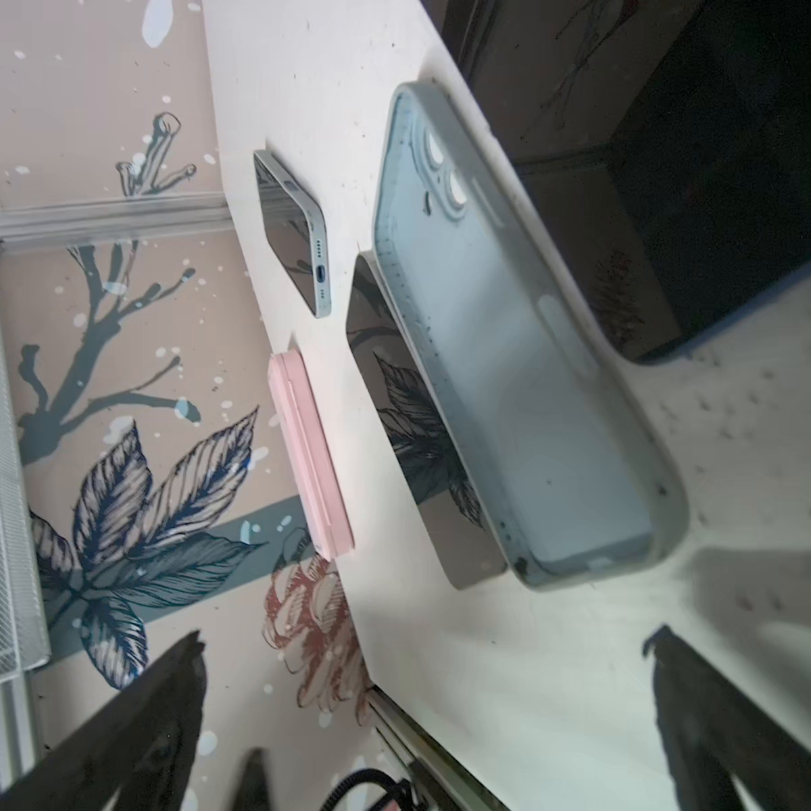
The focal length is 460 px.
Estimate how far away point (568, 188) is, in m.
0.101
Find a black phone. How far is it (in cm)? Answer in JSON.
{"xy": [416, 434], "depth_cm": 21.4}
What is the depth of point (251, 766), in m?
0.124
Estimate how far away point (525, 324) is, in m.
0.136
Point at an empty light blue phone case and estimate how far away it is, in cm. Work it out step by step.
Location: (514, 371)
Endpoints: (389, 124), (620, 573)
Span in the image = √((620 - 389)² + (573 - 124)²) = 505 px
Physical span ≈ 16.8 cm
Distance = focal length × physical span / span in the image = 460 × 16.8 / 505 = 15.3 cm
